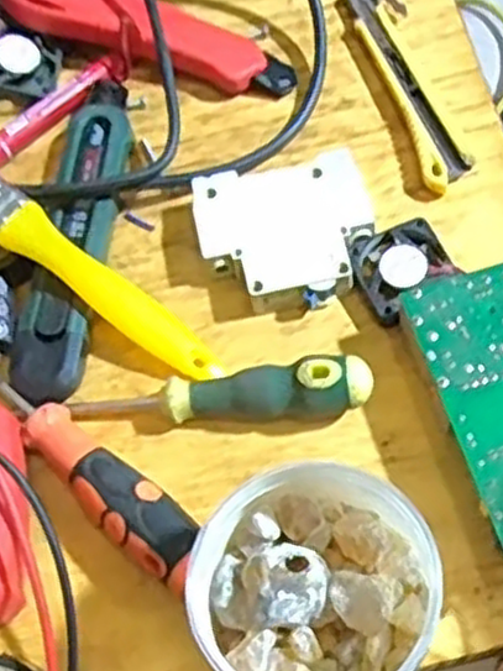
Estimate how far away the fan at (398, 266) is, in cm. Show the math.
Edge pixels: (360, 292), (438, 239)
Real size across the view: about 4.1 cm
Apparent size = sqrt((438 - 360)^2 + (292 - 239)^2) = 94 px
Focal length: about 870 px
Distance from the camera = focal length * real size / apparent size = 870 * 4.1 / 94 = 37.9 cm
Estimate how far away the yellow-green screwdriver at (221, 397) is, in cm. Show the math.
Edge pixels: (68, 404), (372, 393)
Real size across the view: about 12.5 cm
Apparent size = sqrt((372 - 68)^2 + (404 - 393)^2) = 304 px
Distance from the camera = focal length * real size / apparent size = 870 * 12.5 / 304 = 35.8 cm
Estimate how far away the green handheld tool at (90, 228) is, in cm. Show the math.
Edge pixels: (107, 82), (37, 405)
Real size across the view: about 14.8 cm
Apparent size = sqrt((107 - 37)^2 + (405 - 82)^2) = 330 px
Distance from the camera = focal length * real size / apparent size = 870 * 14.8 / 330 = 39.0 cm
